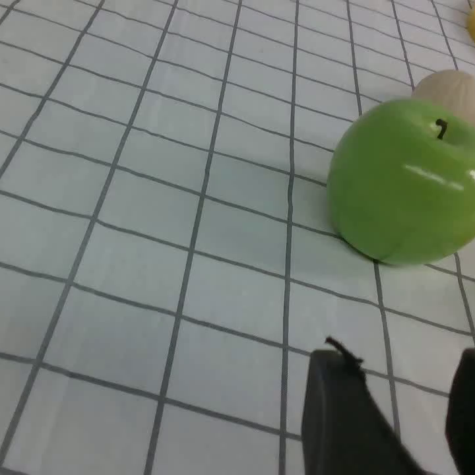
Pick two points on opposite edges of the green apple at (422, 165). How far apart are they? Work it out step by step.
True size ≈ 7.7 cm
Endpoints: (369, 256), (452, 115)
Apparent size = √((452 − 369)² + (256 − 115)²) = 164 px
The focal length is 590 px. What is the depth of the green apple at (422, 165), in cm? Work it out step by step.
Distance = focal length × true size / apparent size = 590 × 7.7 / 164 = 27.7 cm
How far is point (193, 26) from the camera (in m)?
0.425
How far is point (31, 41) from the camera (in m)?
0.354
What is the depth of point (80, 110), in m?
0.321
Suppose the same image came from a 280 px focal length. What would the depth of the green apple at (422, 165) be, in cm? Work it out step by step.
Distance = focal length × true size / apparent size = 280 × 7.7 / 164 = 13.1 cm
